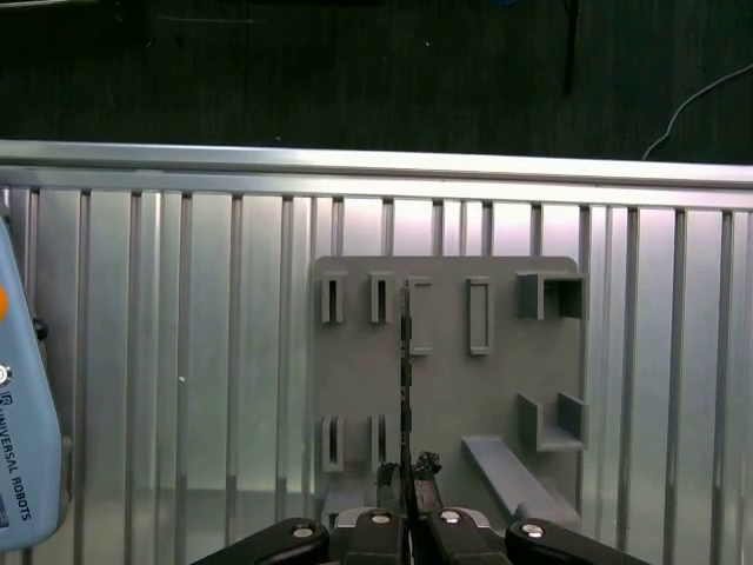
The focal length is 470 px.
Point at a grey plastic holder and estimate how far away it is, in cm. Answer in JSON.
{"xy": [498, 409], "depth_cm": 36.5}
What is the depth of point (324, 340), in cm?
36.1
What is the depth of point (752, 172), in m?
0.375
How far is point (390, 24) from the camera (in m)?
1.176
